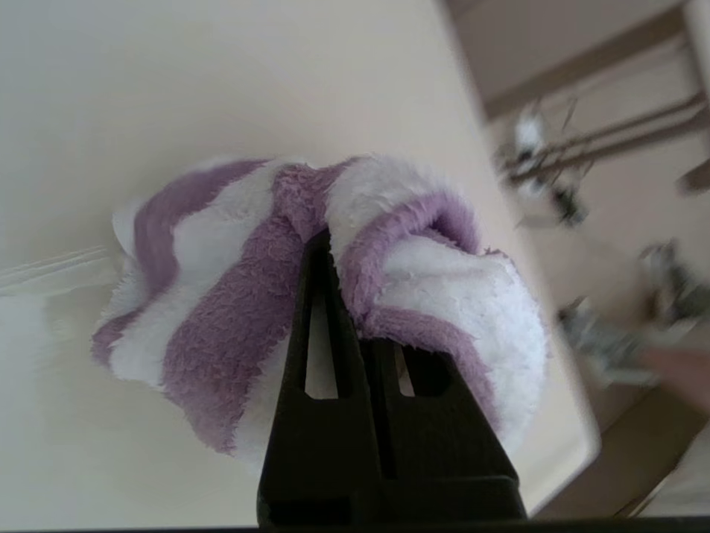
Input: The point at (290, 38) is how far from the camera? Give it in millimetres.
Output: That's 251 mm.
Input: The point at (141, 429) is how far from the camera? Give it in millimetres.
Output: That's 202 mm.
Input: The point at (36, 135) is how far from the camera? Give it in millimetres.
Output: That's 196 mm.
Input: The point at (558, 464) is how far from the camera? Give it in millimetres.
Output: That's 308 mm.
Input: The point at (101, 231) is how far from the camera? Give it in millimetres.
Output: That's 203 mm.
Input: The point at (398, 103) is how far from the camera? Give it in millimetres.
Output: That's 278 mm.
